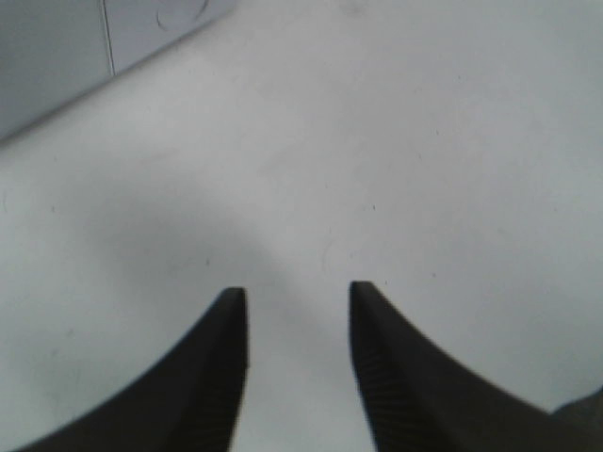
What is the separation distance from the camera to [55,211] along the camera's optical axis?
0.802ft

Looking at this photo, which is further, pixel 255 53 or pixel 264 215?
pixel 255 53

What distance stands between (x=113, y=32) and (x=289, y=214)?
0.137 meters

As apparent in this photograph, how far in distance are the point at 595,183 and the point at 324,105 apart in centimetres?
22.6

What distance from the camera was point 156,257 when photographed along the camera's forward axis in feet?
0.825

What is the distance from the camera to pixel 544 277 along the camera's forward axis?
32.4 centimetres

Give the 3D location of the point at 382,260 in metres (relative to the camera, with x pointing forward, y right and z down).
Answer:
(0.292, 0.052, 0.035)

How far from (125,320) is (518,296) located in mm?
246

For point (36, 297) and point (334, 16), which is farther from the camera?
point (334, 16)

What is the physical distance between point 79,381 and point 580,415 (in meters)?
0.296

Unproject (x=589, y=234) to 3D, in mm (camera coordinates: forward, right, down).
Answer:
(348, 215, 22)

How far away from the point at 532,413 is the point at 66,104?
0.273 m

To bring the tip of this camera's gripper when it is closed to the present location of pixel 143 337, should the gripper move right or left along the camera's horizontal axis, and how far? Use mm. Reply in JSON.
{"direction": "left", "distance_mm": 79}

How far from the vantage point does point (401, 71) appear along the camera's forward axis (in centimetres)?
35.1

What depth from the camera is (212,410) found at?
0.261 feet

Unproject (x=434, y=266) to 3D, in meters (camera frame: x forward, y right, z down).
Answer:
(0.301, 0.087, 0.040)

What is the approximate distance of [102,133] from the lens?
0.874 ft

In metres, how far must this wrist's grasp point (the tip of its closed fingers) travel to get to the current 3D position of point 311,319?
0.148

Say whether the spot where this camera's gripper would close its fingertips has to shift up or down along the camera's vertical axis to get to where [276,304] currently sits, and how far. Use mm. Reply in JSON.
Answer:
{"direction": "down", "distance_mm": 24}

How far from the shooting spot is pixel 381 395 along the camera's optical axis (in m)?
0.089

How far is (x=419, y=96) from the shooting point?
34.7 cm

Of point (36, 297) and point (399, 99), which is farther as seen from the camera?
point (399, 99)

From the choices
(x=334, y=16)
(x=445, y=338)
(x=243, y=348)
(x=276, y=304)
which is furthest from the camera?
(x=334, y=16)

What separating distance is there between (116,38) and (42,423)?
19.1 centimetres

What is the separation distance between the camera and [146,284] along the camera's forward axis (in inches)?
9.65

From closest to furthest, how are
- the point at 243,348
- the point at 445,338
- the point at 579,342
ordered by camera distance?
the point at 243,348 < the point at 445,338 < the point at 579,342

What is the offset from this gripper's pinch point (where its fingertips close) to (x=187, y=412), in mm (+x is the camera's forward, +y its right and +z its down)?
(-53, -16, -2)
